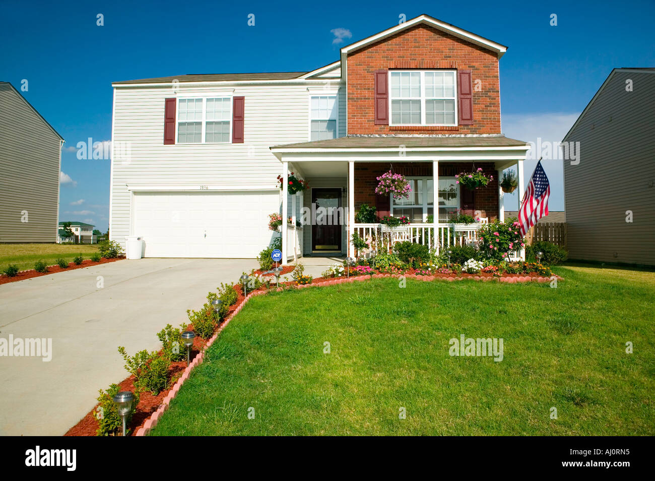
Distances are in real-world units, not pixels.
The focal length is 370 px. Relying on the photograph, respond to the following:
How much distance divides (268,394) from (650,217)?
14795 mm

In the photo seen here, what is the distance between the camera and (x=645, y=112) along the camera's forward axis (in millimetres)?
12961

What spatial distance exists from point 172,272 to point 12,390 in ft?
19.8

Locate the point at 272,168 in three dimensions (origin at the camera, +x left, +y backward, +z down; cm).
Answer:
(190, -1298, -249)

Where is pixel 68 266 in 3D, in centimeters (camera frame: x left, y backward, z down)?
(720, -1040, 72)

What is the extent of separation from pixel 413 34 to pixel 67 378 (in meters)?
12.1

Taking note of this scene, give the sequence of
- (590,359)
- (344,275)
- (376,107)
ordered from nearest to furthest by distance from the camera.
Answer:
(590,359)
(344,275)
(376,107)

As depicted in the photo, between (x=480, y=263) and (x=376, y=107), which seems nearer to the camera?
(x=480, y=263)

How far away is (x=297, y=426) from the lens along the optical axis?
301 centimetres

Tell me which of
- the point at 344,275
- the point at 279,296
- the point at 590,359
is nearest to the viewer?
the point at 590,359

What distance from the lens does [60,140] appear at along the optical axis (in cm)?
2147

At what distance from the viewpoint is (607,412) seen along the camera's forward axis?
10.4 feet

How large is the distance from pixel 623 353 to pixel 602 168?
14.2 meters

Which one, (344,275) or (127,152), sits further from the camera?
(127,152)

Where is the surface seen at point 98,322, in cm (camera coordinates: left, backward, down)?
(343, -561, 123)

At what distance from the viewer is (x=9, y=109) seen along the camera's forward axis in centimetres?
1794

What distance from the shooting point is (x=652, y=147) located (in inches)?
496

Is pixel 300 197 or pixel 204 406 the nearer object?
pixel 204 406

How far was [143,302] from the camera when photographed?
6648mm

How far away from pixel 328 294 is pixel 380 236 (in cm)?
354

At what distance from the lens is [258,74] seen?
567 inches

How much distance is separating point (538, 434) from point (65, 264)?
11472 millimetres

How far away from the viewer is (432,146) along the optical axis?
30.8 feet
